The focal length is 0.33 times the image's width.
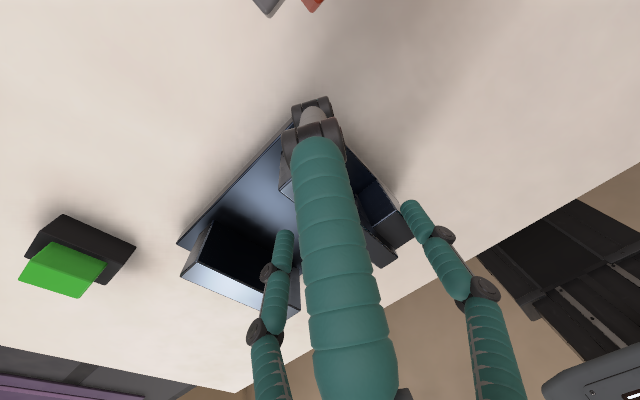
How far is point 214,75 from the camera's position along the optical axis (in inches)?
7.15

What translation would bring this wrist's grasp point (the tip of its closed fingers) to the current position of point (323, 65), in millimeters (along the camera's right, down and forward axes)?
(-11, -105, 11)

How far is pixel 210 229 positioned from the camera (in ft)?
0.721

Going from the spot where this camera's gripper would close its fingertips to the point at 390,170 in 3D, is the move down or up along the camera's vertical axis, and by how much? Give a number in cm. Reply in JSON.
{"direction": "up", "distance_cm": 2.8}

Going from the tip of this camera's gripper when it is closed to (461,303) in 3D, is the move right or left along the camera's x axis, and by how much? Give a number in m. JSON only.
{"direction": "right", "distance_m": 0.063}

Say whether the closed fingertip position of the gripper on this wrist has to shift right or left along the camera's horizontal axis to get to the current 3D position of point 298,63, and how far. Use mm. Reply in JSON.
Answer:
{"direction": "left", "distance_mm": 31}

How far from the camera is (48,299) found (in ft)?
0.977

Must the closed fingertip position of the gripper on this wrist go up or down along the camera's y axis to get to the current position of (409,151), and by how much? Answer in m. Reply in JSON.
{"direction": "up", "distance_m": 0.046}

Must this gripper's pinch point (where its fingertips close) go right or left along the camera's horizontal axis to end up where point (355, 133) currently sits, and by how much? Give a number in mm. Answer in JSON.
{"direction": "right", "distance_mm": 20}

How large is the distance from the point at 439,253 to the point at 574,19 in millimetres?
228

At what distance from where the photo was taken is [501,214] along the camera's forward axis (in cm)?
30.2

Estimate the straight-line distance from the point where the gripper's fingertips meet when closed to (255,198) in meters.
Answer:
0.091

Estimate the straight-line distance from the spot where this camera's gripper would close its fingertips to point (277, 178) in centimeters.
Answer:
6.8

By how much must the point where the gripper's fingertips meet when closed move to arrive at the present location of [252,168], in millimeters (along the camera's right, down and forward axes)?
(-74, -25, 32)

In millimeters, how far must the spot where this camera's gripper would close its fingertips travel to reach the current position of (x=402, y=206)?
54

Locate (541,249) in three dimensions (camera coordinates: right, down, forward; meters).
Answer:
(0.520, 0.116, 0.544)

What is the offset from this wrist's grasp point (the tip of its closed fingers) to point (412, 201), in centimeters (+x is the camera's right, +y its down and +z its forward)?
(6.0, 0.4, 0.8)

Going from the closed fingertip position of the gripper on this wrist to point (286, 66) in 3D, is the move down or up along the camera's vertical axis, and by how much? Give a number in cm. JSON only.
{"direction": "up", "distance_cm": 10.3}

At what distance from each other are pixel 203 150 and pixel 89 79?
89 millimetres

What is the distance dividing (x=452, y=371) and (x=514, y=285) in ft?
3.073
